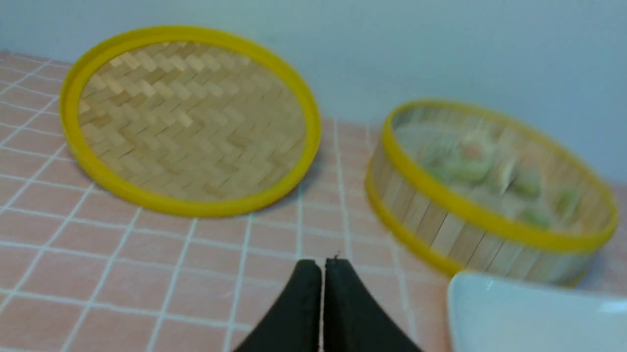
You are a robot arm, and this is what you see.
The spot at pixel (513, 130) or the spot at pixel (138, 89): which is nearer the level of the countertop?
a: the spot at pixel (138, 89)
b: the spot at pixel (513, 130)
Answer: a
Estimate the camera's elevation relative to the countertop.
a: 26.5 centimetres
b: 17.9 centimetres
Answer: a
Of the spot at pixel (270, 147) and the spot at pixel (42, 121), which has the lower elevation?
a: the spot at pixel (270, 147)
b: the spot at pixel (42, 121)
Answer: b
